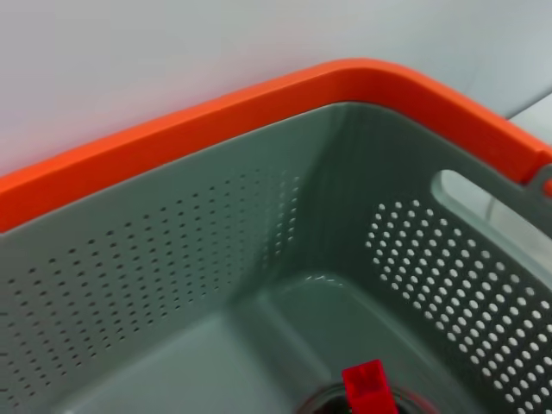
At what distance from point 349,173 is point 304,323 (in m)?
0.125

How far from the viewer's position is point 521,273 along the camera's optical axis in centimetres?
29.4

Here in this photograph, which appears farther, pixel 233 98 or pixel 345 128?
pixel 345 128

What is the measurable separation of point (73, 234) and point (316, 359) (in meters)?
0.200

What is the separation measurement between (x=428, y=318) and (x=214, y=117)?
0.691ft

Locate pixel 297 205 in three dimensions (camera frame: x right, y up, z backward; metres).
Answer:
(0.019, 0.004, -0.361)

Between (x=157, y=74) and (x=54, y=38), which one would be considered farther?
(x=157, y=74)

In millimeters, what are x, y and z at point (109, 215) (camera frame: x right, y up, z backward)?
(-82, -2, -270)

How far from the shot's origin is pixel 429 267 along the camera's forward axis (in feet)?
1.129

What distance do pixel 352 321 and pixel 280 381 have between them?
74 millimetres

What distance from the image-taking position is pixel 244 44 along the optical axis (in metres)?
0.273

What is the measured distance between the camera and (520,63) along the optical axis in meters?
0.515

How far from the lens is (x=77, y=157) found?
0.784 feet

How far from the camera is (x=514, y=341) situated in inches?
12.41

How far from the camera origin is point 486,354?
0.338 m

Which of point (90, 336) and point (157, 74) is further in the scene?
point (90, 336)

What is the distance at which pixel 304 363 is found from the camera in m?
0.377
